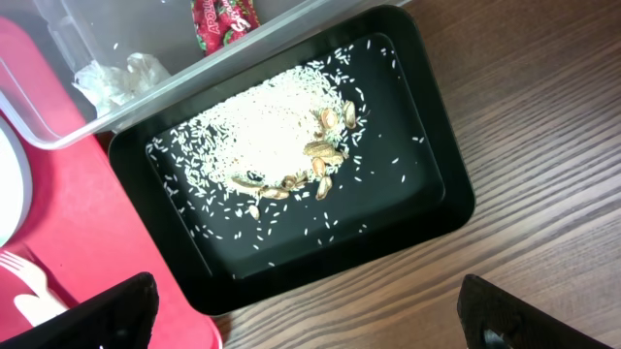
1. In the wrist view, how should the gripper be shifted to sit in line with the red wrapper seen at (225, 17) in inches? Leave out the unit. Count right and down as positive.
-2.7, -3.2
